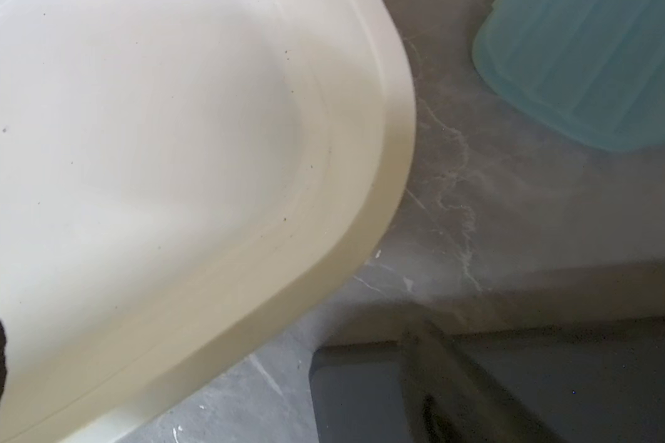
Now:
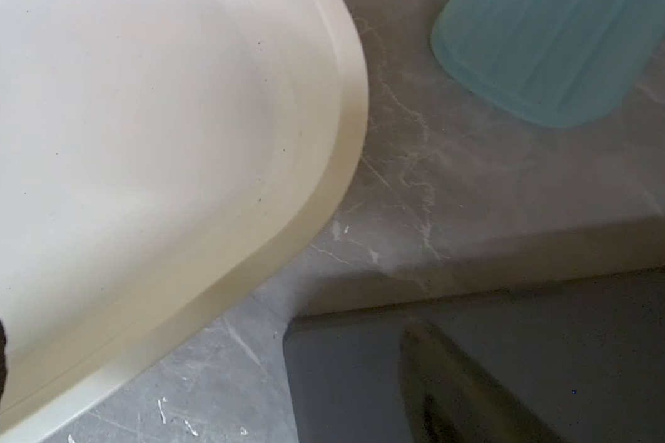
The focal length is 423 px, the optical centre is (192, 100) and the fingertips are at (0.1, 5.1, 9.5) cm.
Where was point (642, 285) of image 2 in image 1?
out of view
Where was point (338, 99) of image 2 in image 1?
[383, 119]
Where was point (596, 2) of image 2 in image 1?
[660, 15]
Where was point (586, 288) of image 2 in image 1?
[651, 332]
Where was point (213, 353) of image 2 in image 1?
[233, 381]
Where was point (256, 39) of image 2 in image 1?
[282, 48]
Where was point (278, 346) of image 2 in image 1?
[303, 378]
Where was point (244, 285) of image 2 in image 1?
[276, 322]
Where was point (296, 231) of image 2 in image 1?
[335, 264]
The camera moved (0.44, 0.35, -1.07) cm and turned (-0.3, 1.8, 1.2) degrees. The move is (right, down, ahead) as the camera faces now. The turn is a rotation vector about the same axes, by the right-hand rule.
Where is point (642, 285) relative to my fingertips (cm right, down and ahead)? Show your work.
Same point in image 1: out of view, so can't triangulate
Depth by eye ≈ 15.4 cm
Right of the camera ≈ 16.5 cm
Down from the camera ≈ 6.3 cm
Offset = (right, down, depth) - fingertips = (16.5, 6.3, 15.4) - (0.1, 5.1, 9.5) = (16.4, 1.2, 5.9) cm
Between the fingers? no
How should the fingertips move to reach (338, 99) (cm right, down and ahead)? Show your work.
Same point in image 1: (383, 119)
Lens distortion: small
Without the rotation = (383, 119) rotated by (0.3, -1.8, -1.2) degrees = (368, 113)
Parallax in x = 368 - 338 = 30 px
Pixels from centre = 368 - 192 = 176 px
Depth = (focal length · move right - pixels from centre · move ahead) / parallax = (423 · 0.44 - 176 · (-1.07)) / 30 = (186.12 - (-188.32)) / 30 = 374.44 / 30 = 12.5 cm
Right of the camera = (x - centre x) · depth / focal length = (338 - 192) · 12.5 / 423 = 4.3 cm
Down from the camera = (y - centre y) · depth / focal length = (99 - 100) · 12.5 / 423 = 0.0 cm
Offset = (right, down, depth) - fingertips = (4.3, 0.0, 12.5) - (0.1, 5.1, 9.5) = (4.2, -5.1, 3.0) cm
Between the fingers? no
